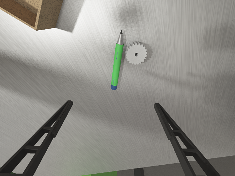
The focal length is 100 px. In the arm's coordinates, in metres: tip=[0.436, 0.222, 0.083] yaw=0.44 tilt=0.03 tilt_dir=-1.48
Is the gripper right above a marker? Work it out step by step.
Marker: at (117, 61)
Going straight down, the gripper lands at: (115, 58)
Offset right in the image ≈ 0.002 m
Offset up in the image ≈ -0.005 m
Image right, in the arm's axes = (cos(yaw), sin(yaw)) = (cos(0.44), sin(0.44)) = (0.905, 0.426)
Image up, in the arm's axes = (-sin(yaw), cos(yaw)) = (-0.426, 0.905)
Move = offset right * image right + offset up * image up = 0.002 * (0.905, 0.426) + (-0.005) * (-0.426, 0.905) = (0.004, -0.004) m
Goal = tip + move = (0.436, 0.222) + (0.004, -0.004) = (0.440, 0.218) m
Length of the move = sqrt(0.004^2 + (-0.004)^2) = 0.006 m
Lined up (within 0.02 m)? 0.006 < 0.02, so yes
